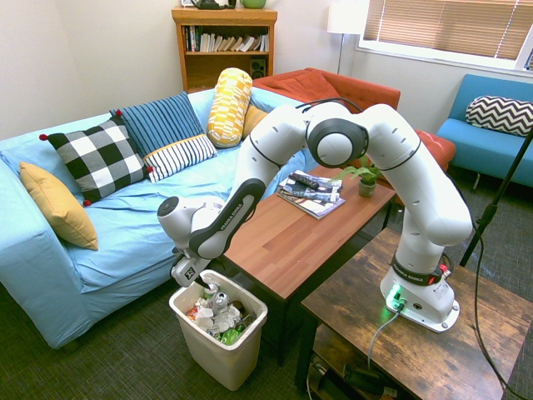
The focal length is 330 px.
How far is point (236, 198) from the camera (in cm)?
75.8
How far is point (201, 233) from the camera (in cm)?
79.2
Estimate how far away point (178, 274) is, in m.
0.93
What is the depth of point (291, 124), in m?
0.71
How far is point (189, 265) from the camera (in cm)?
95.2
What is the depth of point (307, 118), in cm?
72.7
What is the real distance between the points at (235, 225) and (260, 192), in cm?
10.2
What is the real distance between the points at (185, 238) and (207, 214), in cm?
10.9
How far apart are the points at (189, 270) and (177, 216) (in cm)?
19.9
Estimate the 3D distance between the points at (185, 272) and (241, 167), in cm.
37.9
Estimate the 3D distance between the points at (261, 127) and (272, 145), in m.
0.05
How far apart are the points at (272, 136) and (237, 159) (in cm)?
11.4
